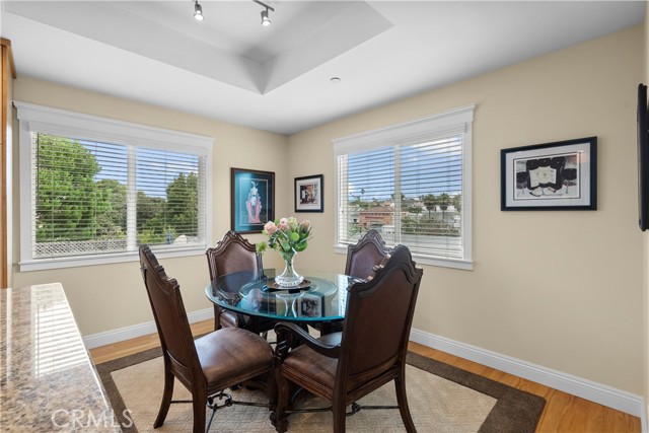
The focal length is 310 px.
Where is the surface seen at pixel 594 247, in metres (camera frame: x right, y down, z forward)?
(1.90, 0.22, 2.19)

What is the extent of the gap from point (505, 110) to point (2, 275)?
12.9ft

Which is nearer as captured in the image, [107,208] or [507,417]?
[507,417]

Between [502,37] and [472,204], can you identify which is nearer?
[502,37]

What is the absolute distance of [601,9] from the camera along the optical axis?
188 centimetres

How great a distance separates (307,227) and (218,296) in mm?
811

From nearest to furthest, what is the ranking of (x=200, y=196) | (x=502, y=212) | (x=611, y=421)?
(x=611, y=421), (x=502, y=212), (x=200, y=196)

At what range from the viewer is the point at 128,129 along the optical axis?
325 centimetres

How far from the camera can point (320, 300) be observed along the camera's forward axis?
6.90 feet

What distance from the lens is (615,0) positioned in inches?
70.9

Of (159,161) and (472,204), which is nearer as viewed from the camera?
(472,204)

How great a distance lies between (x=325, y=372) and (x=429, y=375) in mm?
1326

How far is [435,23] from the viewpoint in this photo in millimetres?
2004

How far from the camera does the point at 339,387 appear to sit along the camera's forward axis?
1.55 metres

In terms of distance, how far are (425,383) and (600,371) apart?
119 cm

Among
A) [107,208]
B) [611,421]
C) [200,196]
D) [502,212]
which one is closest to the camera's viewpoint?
[611,421]

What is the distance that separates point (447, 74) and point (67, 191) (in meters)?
3.63

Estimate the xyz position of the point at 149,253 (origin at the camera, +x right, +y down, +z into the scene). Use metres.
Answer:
(-0.98, 0.20, 1.75)

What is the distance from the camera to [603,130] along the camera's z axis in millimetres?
2137

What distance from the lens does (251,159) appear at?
4324 millimetres

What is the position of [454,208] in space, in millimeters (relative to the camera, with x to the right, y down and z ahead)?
(1233, -77, 2941)

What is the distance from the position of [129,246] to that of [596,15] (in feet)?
14.2

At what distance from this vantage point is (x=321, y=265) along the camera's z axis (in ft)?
13.9
